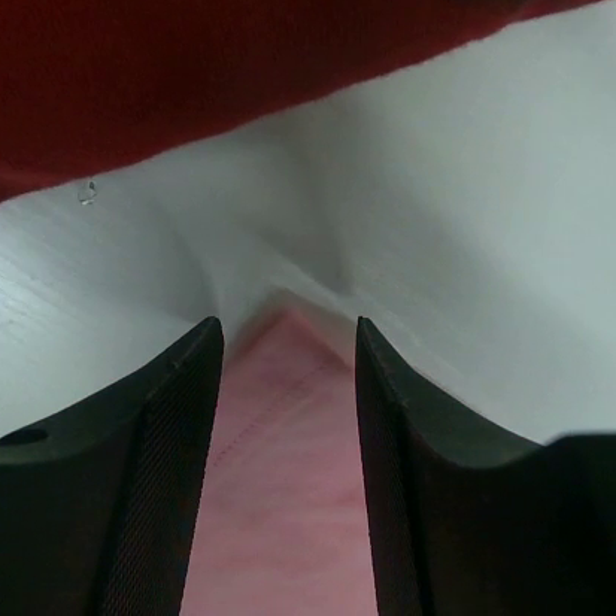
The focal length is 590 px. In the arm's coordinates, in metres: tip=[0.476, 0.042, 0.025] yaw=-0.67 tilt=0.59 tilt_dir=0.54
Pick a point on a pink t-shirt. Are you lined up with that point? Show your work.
Pink t-shirt: pixel (281, 498)
Where the gripper would land: (278, 315)
Offset right in the image ≈ 0.000 m
Offset up in the image ≈ -0.063 m
Image right, in the arm's axes = (cos(yaw), sin(yaw)) = (cos(-0.67), sin(-0.67)) = (0.784, -0.621)
Image up, in the arm's axes = (-sin(yaw), cos(yaw)) = (0.621, 0.784)
Move = offset right × image right + offset up × image up = 0.000 × (0.784, -0.621) + (-0.063) × (0.621, 0.784) = (-0.039, -0.049) m
New position = tip + move = (0.476, 0.042) + (-0.039, -0.049) = (0.437, -0.007) m
Distance to move = √((-0.039)² + (-0.049)²) = 0.063 m
Lined up (within 0.02 m)? 0.063 ≥ 0.02, so no
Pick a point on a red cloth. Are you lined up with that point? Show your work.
Red cloth: pixel (132, 35)
Where the gripper would land: (278, 315)
Offset right in the image ≈ -0.029 m
Offset up in the image ≈ 0.067 m
Image right, in the arm's axes = (cos(yaw), sin(yaw)) = (cos(-0.67), sin(-0.67)) = (0.784, -0.621)
Image up, in the arm's axes = (-sin(yaw), cos(yaw)) = (0.621, 0.784)
Move = offset right × image right + offset up × image up = -0.029 × (0.784, -0.621) + 0.067 × (0.621, 0.784) = (0.019, 0.071) m
New position = tip + move = (0.476, 0.042) + (0.019, 0.071) = (0.495, 0.113) m
Distance to move = √(0.019² + 0.071²) = 0.073 m
Lined up (within 0.02 m)? 0.073 ≥ 0.02, so no
